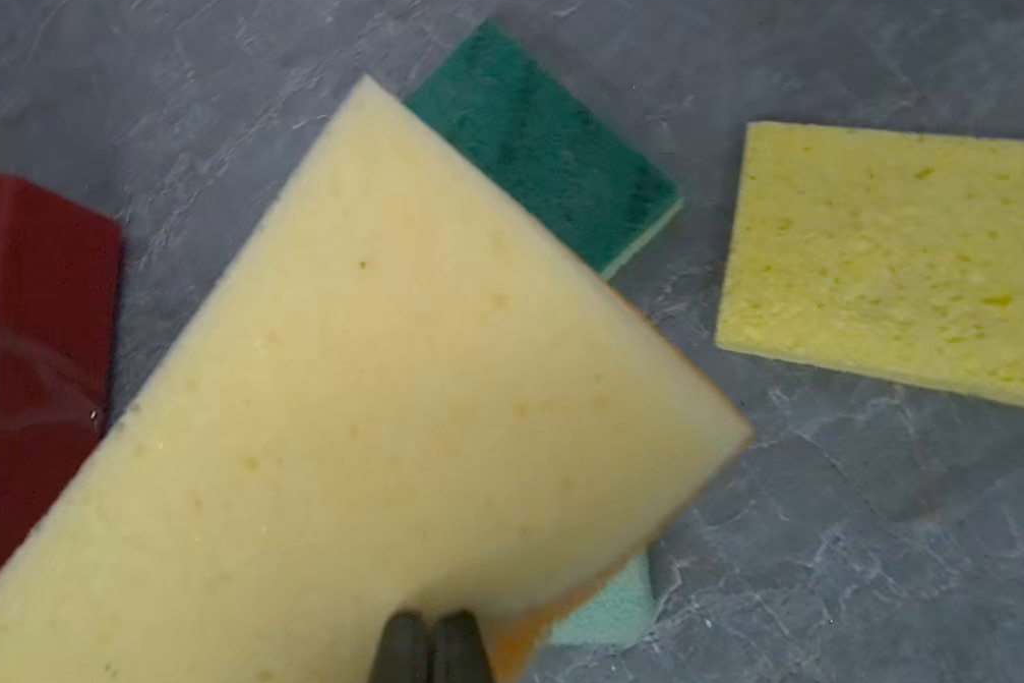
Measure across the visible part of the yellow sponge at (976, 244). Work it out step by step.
Actual span ≈ 7.5 cm
Opposite edges: (957, 391), (991, 139)
Apparent span = √((991 - 957)² + (391 - 139)²) = 254 px
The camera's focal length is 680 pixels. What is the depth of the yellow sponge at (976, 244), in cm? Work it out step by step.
Distance = focal length × actual span / apparent span = 680 × 7.5 / 254 = 20.1 cm
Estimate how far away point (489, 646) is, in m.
0.089
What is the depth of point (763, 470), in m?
0.228
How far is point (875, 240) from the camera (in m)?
0.220
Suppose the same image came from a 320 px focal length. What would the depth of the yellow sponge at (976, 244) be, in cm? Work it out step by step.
Distance = focal length × actual span / apparent span = 320 × 7.5 / 254 = 9.4 cm
